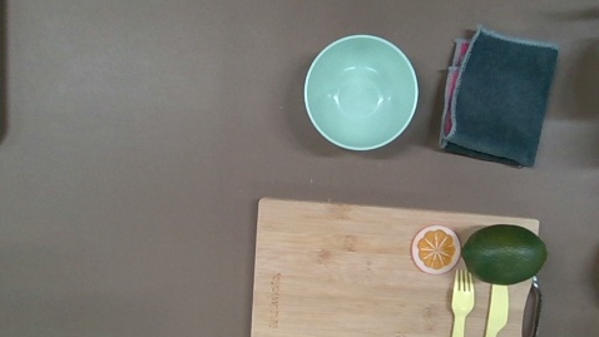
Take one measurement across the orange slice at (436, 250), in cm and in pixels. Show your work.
Actual size ≈ 5.7 cm
Endpoints: (436, 226), (436, 273)
Apparent size = 273 - 226 = 47 px
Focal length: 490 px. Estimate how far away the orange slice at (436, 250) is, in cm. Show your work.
Depth = focal length · actual size / apparent size = 490 · 5.7 / 47 = 59.4 cm
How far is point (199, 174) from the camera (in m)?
0.58
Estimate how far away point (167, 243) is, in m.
0.59
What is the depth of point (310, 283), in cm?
58.0
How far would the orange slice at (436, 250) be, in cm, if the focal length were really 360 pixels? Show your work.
Depth = focal length · actual size / apparent size = 360 · 5.7 / 47 = 43.7 cm
